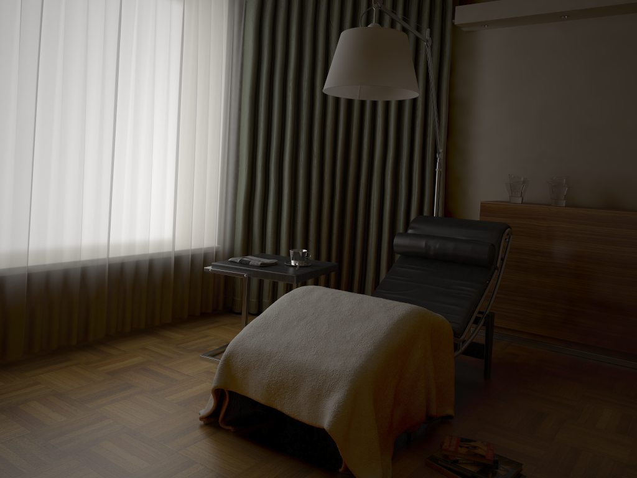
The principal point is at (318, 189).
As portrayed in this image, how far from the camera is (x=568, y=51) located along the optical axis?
378 cm

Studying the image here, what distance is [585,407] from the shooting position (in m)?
2.57

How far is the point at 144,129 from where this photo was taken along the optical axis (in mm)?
3267

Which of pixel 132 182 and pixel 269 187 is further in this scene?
pixel 269 187

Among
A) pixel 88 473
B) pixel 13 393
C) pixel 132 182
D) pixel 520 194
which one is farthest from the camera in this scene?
pixel 520 194

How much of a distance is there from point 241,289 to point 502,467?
2.31 m

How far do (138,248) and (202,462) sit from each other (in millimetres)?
1649

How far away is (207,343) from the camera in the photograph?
321cm

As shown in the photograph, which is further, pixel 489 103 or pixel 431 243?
pixel 489 103

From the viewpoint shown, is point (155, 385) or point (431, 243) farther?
point (431, 243)

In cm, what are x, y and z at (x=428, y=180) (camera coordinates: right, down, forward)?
(81, -7, 404)

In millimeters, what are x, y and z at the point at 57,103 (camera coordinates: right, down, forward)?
(-1345, -442, 2832)

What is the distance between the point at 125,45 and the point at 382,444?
2462 mm

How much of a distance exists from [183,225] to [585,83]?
2849 millimetres

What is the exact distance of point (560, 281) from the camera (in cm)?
339

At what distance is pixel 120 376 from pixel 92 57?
167 centimetres

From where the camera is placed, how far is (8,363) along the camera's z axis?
273cm

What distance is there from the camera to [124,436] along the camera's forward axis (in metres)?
2.06

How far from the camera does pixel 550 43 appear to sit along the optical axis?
3.85m

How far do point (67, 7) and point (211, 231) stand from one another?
5.34 feet

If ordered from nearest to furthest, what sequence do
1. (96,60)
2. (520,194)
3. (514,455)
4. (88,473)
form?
(88,473) < (514,455) < (96,60) < (520,194)

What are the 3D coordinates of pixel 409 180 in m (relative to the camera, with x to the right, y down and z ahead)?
(0.68, -0.07, 4.11)

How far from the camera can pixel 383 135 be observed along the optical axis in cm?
402
